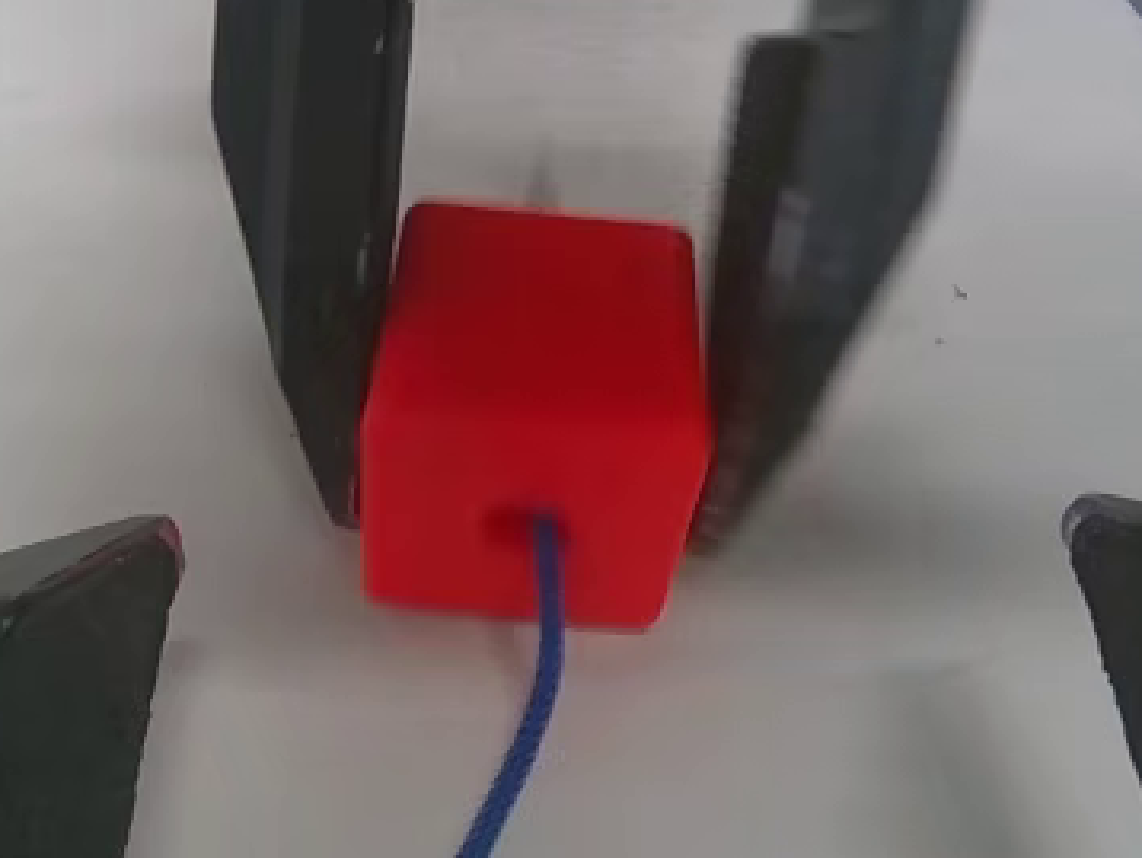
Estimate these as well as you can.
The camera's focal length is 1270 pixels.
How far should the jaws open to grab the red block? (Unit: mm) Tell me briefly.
27mm, roughly.
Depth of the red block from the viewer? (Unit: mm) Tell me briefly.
I'd estimate 105mm.
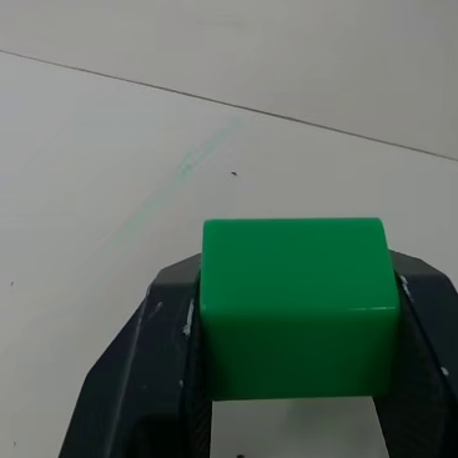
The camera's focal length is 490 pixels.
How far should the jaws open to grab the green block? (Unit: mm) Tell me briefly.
28mm, roughly.
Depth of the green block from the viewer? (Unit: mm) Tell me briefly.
I'd estimate 70mm.
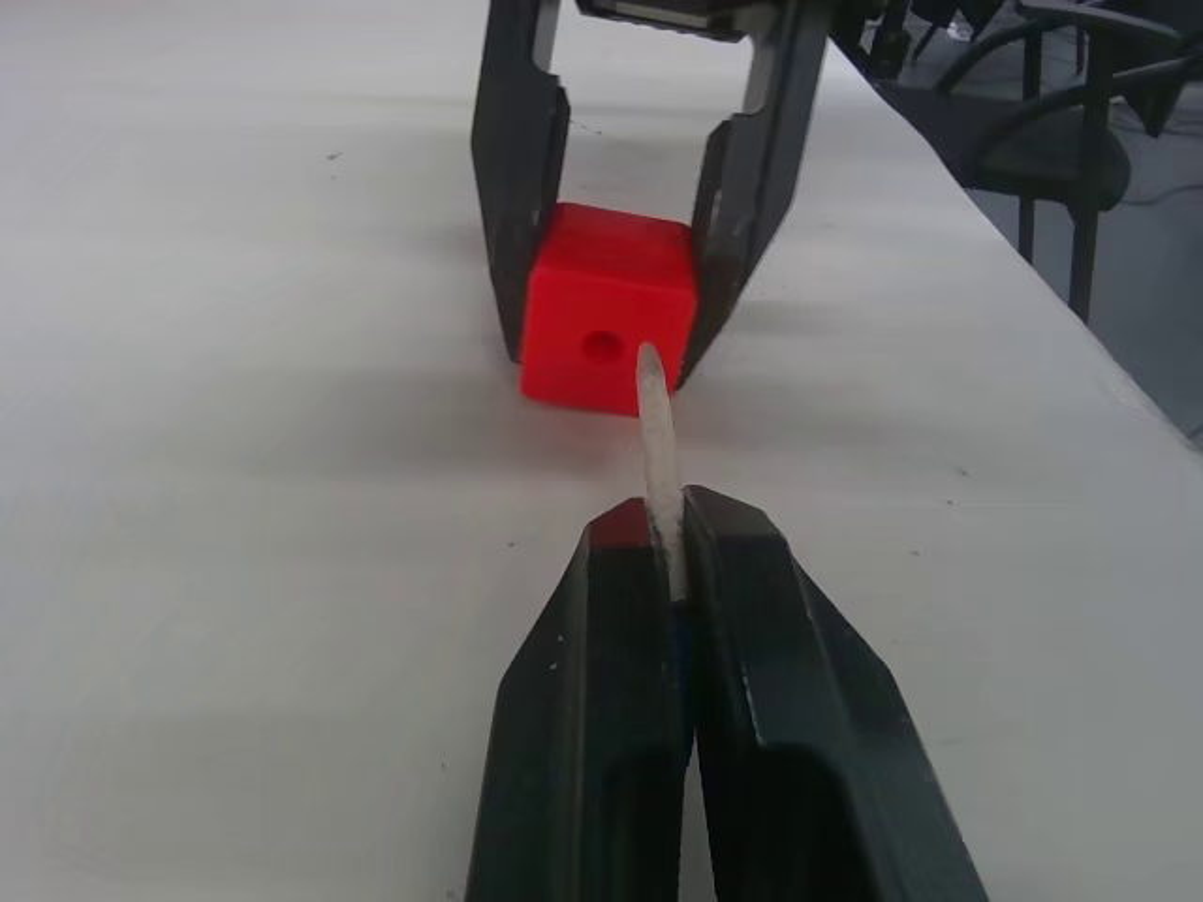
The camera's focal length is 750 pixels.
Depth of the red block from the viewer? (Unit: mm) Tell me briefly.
I'd estimate 117mm.
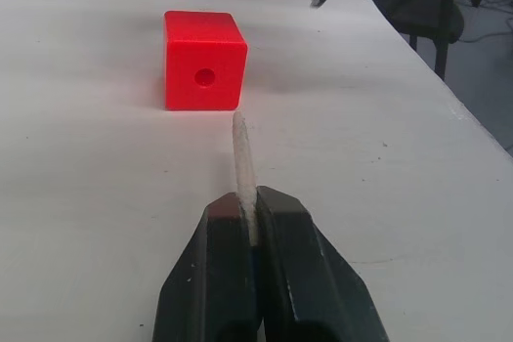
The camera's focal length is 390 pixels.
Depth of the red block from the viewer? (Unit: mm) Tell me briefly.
I'd estimate 131mm.
